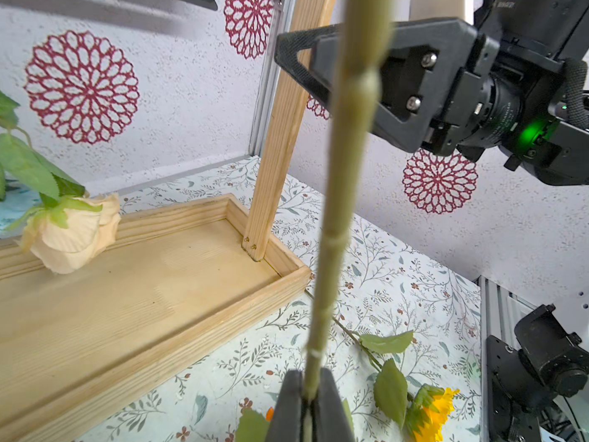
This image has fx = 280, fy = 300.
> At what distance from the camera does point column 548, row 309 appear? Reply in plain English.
Point column 548, row 309 appears at a camera distance of 38.5 centimeters.
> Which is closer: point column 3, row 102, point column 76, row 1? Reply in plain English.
Of point column 3, row 102 and point column 76, row 1, nearest the camera position is point column 3, row 102.
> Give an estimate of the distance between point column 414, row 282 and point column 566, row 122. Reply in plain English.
Taking depth into account, point column 414, row 282 and point column 566, row 122 are 44.6 centimeters apart.
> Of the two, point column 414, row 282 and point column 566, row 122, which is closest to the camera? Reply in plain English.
In the comparison between point column 414, row 282 and point column 566, row 122, the closer to the camera is point column 566, row 122.
